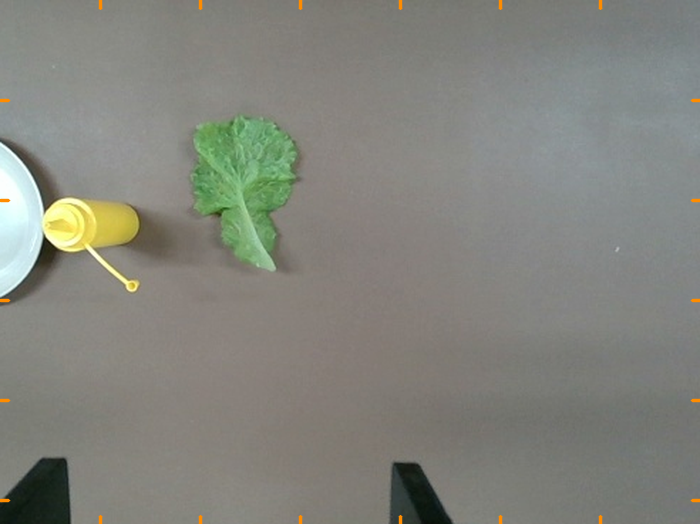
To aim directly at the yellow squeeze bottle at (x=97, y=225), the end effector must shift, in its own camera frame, up.
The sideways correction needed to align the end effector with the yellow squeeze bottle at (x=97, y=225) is 14.1 cm to the left.
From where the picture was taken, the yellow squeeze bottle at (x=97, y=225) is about 49.2 cm away.
